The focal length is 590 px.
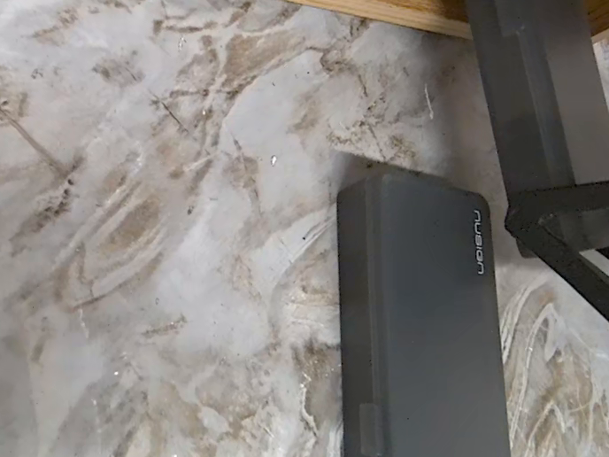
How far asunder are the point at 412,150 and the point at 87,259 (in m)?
0.18

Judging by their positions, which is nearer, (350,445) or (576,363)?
(350,445)

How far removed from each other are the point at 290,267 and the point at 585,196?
11.3cm

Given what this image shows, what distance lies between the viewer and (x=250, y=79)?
0.848 feet

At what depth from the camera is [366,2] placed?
283mm

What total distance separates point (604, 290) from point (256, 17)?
170 millimetres

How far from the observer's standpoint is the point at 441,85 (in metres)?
0.34

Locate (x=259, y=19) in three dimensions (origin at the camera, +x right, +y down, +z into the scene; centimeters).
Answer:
(-2.2, -8.5, 26.8)

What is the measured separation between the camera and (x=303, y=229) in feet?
0.85

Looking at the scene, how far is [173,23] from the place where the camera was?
23.8cm

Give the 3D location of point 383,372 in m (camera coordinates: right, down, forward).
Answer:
(0.027, 0.052, 0.242)

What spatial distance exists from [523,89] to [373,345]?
0.402 ft

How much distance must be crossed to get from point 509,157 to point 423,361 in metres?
0.09

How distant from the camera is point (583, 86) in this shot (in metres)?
0.30

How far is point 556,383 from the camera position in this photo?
35.1 cm

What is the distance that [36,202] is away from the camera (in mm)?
186

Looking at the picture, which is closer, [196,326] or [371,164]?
[196,326]

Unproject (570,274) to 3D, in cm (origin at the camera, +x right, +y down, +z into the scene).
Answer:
(9.9, 1.7, 26.5)

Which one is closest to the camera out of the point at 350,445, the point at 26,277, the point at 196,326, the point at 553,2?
the point at 26,277

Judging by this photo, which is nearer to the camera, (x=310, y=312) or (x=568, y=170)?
(x=310, y=312)

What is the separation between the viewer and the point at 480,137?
354mm

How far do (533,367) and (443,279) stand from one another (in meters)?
0.10

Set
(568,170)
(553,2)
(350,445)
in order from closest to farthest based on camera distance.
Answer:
1. (350,445)
2. (568,170)
3. (553,2)
